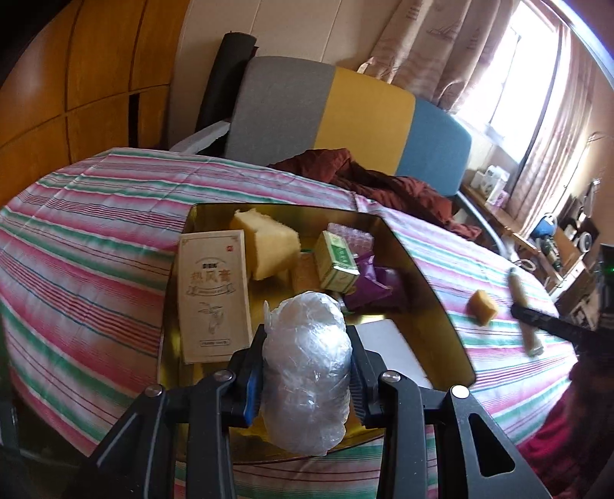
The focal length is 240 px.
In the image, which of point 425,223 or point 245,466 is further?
point 425,223

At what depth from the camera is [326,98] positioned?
78.0cm

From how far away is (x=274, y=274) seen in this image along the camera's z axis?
0.910 ft

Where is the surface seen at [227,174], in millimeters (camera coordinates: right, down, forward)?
(-161, -194, 440)

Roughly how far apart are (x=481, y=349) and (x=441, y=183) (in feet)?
3.088

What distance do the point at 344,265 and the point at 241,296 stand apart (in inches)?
4.81

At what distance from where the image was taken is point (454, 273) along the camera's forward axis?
40.0 centimetres

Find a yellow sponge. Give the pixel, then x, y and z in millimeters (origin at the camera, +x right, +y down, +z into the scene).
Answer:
(269,246), at (-38, -23, 240)

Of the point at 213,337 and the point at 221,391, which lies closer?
the point at 221,391

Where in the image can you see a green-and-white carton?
[336,265]

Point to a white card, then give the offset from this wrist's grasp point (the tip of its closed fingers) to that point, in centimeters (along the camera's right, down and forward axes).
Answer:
(392,349), offset (8.5, 4.5, 8.1)

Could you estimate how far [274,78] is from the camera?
0.737m

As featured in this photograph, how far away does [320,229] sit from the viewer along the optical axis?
0.339 metres

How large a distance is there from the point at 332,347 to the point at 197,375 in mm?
143

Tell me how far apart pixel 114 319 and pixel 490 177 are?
1.688m

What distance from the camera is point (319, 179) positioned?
1.890 feet

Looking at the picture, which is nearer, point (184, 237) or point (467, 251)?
point (184, 237)

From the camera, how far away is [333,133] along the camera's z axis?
860 mm

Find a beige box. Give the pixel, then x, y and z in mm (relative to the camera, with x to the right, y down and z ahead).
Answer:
(213, 296), at (-65, 19, 157)

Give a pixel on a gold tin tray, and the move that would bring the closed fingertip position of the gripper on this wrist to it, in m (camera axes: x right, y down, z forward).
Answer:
(417,295), offset (0.141, -0.001, 0.143)

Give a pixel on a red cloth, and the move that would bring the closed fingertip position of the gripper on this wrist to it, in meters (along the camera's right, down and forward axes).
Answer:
(384,180), offset (0.224, -0.284, 0.482)

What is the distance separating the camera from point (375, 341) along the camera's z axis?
214 mm

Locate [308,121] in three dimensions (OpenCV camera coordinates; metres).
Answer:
(0.013, -0.605, 0.834)
